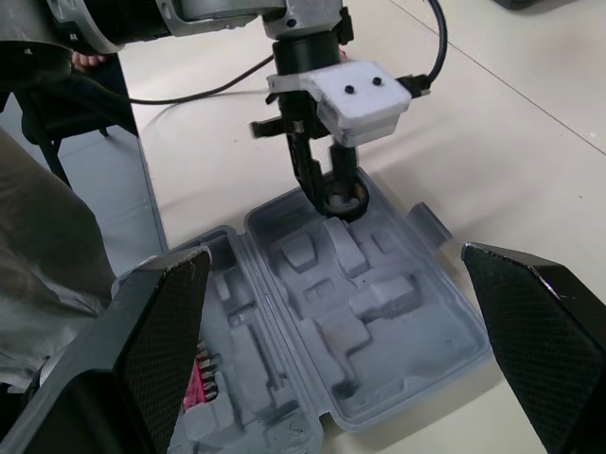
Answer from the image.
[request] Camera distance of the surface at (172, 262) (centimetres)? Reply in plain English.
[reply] In camera coordinates, the surface at (172, 262) has a depth of 8.2 centimetres.
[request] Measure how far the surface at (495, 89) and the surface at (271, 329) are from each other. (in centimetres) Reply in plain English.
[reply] The 3D distance between the surface at (495, 89) and the surface at (271, 329) comes to 34.6 centimetres.
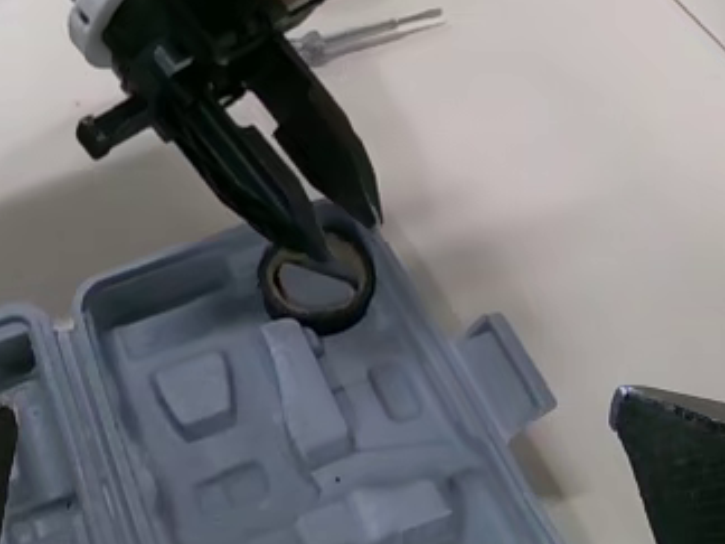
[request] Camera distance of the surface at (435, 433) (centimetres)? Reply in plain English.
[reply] In camera coordinates, the surface at (435, 433) has a depth of 30.4 centimetres.
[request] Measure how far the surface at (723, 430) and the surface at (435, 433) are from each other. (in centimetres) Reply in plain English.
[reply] The 3D distance between the surface at (723, 430) and the surface at (435, 433) comes to 22.2 centimetres.
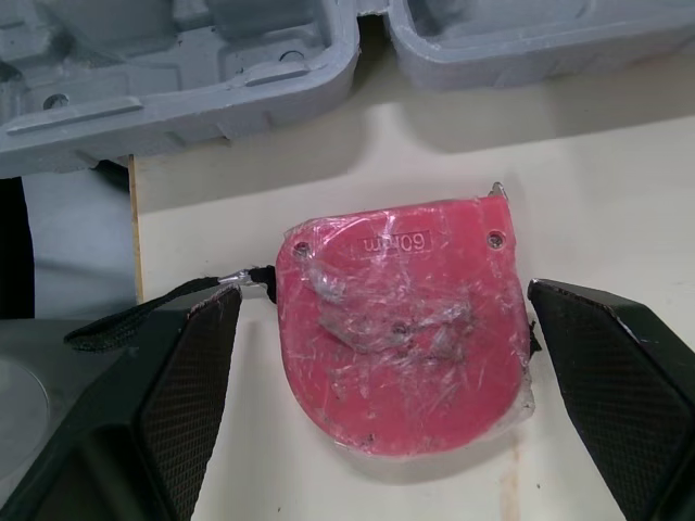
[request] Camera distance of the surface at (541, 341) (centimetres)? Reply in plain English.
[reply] In camera coordinates, the surface at (541, 341) has a depth of 10.9 centimetres.
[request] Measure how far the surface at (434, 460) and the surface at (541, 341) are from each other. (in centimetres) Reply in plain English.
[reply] The 3D distance between the surface at (434, 460) and the surface at (541, 341) comes to 4.1 centimetres.
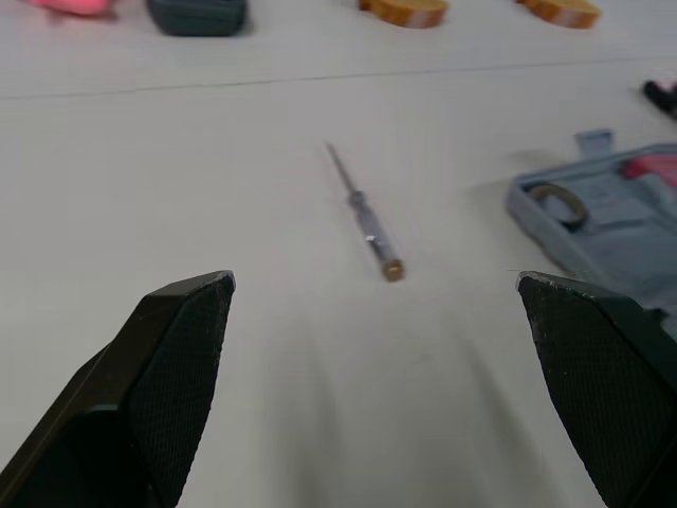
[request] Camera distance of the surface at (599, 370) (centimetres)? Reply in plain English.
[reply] In camera coordinates, the surface at (599, 370) has a depth of 7.2 centimetres.
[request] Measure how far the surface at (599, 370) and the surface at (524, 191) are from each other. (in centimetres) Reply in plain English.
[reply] The 3D distance between the surface at (599, 370) and the surface at (524, 191) comes to 25.9 centimetres.
